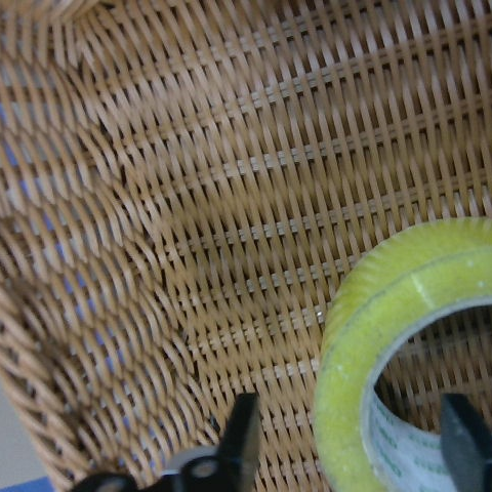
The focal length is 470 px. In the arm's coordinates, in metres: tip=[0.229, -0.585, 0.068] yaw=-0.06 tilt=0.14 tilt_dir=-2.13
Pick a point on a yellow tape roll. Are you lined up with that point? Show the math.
Yellow tape roll: pixel (438, 269)
Going straight down, the gripper lands at: (349, 417)
Gap right in the image: about 0.027 m
Gap up in the image: about 0.054 m
Image right, in the arm's axes = (cos(yaw), sin(yaw)) = (cos(-0.06), sin(-0.06)) = (0.998, -0.060)
Image up, in the arm's axes = (-sin(yaw), cos(yaw)) = (0.060, 0.998)
Move = gap right * image right + gap up * image up = 0.027 * (0.998, -0.060) + 0.054 * (0.060, 0.998) = (0.030, 0.052) m
New position = tip + move = (0.229, -0.585) + (0.030, 0.052) = (0.259, -0.533) m
Distance to move = sqrt(0.030^2 + 0.052^2) = 0.060 m
Lined up (within 0.02 m)? 0.060 >= 0.02, so no
